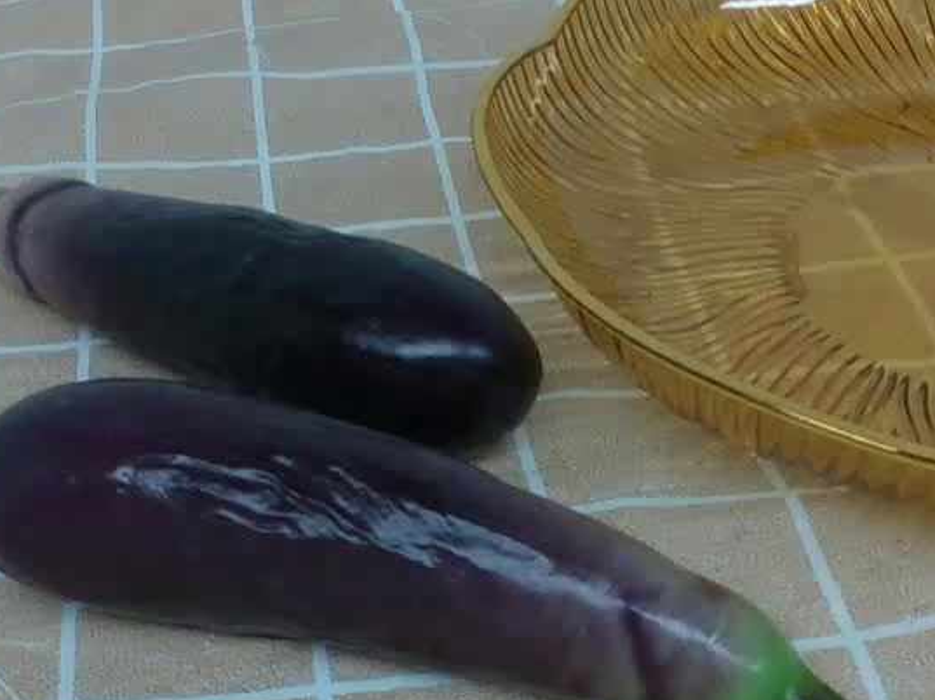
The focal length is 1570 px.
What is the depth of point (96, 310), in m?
0.36
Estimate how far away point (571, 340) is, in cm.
36.3
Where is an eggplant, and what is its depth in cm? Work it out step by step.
Pixel: (181, 504)
Endpoints: (411, 663), (459, 459)
Span in the image = √((459 − 411)² + (663 − 459)²) = 210 px
Actual span ≈ 3.7 cm
Depth = focal length × actual span ÷ span in the image = 1570 × 3.7 ÷ 210 = 27.7 cm
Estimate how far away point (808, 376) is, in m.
0.35
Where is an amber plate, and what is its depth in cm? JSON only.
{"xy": [925, 155], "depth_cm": 41.2}
